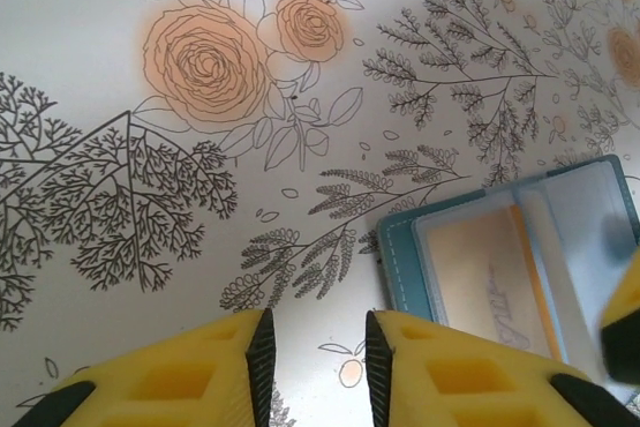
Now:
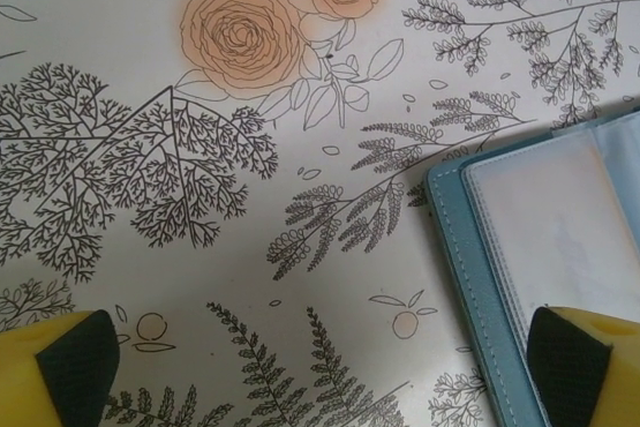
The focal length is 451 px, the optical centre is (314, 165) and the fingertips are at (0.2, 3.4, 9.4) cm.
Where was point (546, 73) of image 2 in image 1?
[480, 133]
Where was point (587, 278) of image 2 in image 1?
[508, 327]
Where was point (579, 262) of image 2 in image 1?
[503, 312]
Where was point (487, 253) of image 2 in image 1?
[430, 303]
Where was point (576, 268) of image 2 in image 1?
[500, 317]
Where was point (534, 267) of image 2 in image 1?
[468, 316]
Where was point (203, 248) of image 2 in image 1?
[152, 292]
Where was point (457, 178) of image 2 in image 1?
[407, 229]
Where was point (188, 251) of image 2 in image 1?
[136, 294]
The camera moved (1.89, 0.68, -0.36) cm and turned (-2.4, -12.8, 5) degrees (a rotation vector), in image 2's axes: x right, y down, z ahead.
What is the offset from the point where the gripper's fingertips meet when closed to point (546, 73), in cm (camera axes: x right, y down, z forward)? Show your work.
Same point in image 1: (480, 133)
Lens distortion: small
Corrected for the turn = (480, 133) rotated by (2.4, 12.8, -5) degrees = (603, 88)
Disparity in x = 603 - 546 = 57 px
Pixels from centre = 603 - 314 = 289 px
Depth = (focal length * move right - pixels from centre * move ahead) / disparity = (451 * 1.89 - 289 * (-0.36)) / 57 = (852.39 - (-104.04)) / 57 = 956.43 / 57 = 16.8 cm
Right of the camera = (x - centre x) * depth / focal length = (546 - 314) * 16.8 / 451 = 8.6 cm
Down from the camera = (y - centre y) * depth / focal length = (73 - 165) * 16.8 / 451 = -3.4 cm
Offset = (right, down, depth) - fingertips = (8.6, -3.4, 16.8) - (0.2, 3.4, 9.4) = (8.4, -6.8, 7.4) cm
Between the fingers? no
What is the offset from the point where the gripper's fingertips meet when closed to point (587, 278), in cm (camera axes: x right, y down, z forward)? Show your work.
Same point in image 1: (508, 327)
Lens distortion: small
Corrected for the turn = (508, 327) rotated by (2.4, 12.8, -5) degrees = (654, 302)
Disparity in x = 654 - 587 = 67 px
Pixels from centre = 654 - 314 = 340 px
Depth = (focal length * move right - pixels from centre * move ahead) / disparity = (451 * 1.89 - 340 * (-0.36)) / 67 = (852.39 - (-122.4)) / 67 = 974.79 / 67 = 14.5 cm
Right of the camera = (x - centre x) * depth / focal length = (587 - 314) * 14.5 / 451 = 8.8 cm
Down from the camera = (y - centre y) * depth / focal length = (278 - 165) * 14.5 / 451 = 3.6 cm
Offset = (right, down, depth) - fingertips = (8.8, 3.6, 14.5) - (0.2, 3.4, 9.4) = (8.6, 0.2, 5.1) cm
Between the fingers? no
